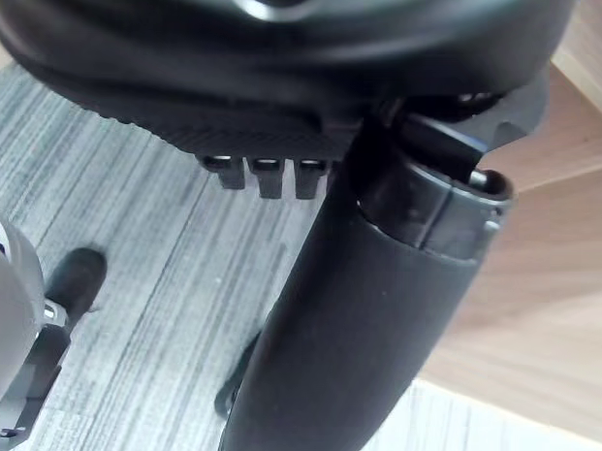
The nearer to the camera, of pixel (524, 342) and pixel (306, 251), is pixel (306, 251).
As far as I can tell, pixel (85, 374) is 18.9 inches from the camera.
In camera coordinates, pixel (248, 155) has a depth of 3.5 inches.
Pixel (219, 218) has a depth from the camera of 23.8 inches.
From the viewpoint of this photo, pixel (226, 346) is 22.1 inches away.
Pixel (420, 399) is at a depth of 27.3 inches.
